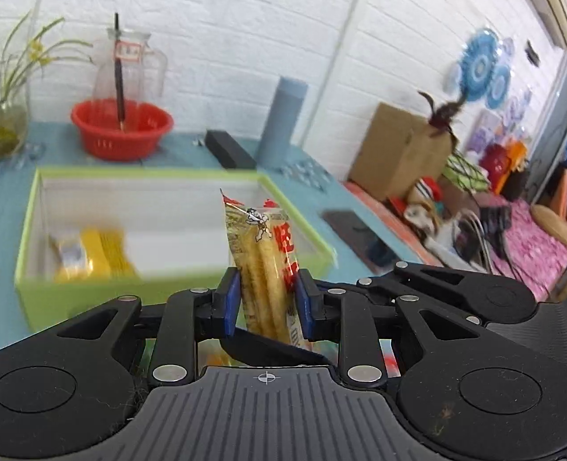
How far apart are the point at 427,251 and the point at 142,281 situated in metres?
0.74

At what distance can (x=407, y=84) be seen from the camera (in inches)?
35.13

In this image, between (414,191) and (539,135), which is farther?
(539,135)

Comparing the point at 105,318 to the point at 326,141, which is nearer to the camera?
the point at 105,318

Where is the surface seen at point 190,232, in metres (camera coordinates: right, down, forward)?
(-0.120, 0.004, 0.416)

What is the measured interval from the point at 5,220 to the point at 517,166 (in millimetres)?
2085

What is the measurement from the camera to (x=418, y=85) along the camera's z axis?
0.92 meters

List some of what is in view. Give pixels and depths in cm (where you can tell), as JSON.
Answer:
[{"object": "glass jug", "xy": [129, 54]}, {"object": "yellow snack pack", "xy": [91, 252], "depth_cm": 27.3}, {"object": "phone", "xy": [346, 222], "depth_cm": 57.1}, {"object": "black bar", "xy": [230, 149], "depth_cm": 61.3}, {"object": "blue-grey cylinder", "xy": [281, 121], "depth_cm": 61.5}, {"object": "plant vase", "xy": [0, 127], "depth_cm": 35.6}]

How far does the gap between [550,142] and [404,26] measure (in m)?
2.10

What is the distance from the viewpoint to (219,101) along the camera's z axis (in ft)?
2.21

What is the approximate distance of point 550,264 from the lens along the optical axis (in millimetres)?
1104

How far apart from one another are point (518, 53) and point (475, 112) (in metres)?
0.42

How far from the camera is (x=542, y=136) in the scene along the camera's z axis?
1.72 m

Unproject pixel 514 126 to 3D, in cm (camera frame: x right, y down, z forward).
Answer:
(127.5, -53.0, 141.9)

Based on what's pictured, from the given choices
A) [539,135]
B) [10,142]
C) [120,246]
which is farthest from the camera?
[539,135]

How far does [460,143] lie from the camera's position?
124.5 centimetres

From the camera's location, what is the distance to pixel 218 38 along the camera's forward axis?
0.58m

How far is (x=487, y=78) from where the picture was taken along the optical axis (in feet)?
3.50
